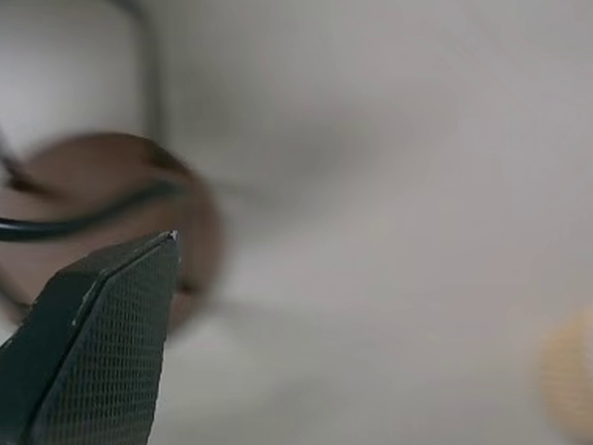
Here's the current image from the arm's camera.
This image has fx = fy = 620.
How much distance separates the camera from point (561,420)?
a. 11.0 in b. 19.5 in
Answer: a
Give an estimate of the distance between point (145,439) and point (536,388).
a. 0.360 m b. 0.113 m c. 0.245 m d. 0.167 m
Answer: c
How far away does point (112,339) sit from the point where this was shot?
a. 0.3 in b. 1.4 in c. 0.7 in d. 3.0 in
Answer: d
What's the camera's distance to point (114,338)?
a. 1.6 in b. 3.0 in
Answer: b
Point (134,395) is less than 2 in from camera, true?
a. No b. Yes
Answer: a
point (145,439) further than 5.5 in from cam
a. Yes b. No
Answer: b
